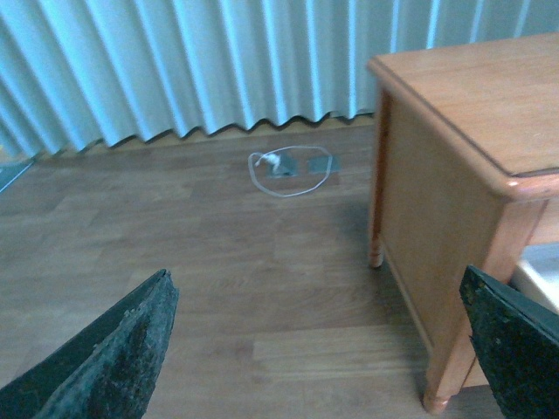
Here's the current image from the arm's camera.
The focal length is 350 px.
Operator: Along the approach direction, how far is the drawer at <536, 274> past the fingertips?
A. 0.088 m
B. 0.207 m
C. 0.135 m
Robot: B
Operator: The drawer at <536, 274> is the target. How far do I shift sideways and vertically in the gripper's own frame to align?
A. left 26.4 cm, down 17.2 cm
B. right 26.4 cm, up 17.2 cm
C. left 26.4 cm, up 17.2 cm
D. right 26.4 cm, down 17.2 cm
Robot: D
